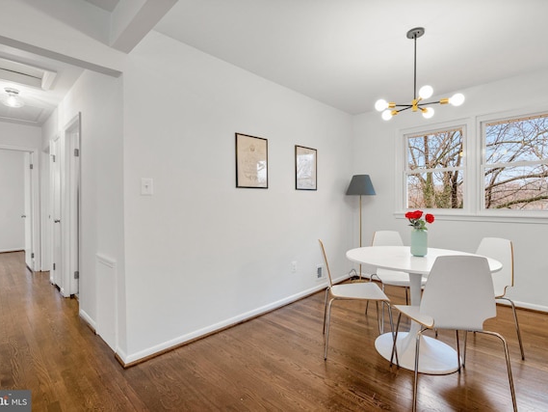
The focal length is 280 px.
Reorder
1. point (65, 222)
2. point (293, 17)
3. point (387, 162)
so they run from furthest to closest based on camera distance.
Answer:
point (387, 162) > point (65, 222) > point (293, 17)

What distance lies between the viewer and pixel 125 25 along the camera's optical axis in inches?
68.2

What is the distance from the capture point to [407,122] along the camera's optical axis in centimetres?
390

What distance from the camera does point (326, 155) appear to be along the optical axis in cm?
388

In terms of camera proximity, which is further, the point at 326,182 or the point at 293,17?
the point at 326,182

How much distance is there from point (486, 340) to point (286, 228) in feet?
6.74

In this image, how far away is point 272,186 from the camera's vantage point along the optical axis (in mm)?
3096

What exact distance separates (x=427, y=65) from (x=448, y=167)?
1445 millimetres

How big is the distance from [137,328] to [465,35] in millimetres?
3378

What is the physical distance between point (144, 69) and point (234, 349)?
2253 millimetres

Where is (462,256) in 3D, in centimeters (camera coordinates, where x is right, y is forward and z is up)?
(104, 156, -28)

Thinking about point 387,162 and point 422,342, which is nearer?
point 422,342

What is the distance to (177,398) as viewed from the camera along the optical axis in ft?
5.50

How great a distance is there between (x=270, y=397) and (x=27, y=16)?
104 inches

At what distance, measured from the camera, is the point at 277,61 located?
2664 mm

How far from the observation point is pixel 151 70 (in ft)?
7.06

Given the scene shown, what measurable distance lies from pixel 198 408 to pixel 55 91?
3421 mm

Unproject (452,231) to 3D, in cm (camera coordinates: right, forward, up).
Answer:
(223, 355, -31)

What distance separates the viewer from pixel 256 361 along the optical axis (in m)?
2.08

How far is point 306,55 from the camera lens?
2570mm

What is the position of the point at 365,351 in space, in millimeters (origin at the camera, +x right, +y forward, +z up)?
(707, 2193, -1124)

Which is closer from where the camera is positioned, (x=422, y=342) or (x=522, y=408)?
(x=522, y=408)

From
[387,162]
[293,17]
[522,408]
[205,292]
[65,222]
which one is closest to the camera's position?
[522,408]
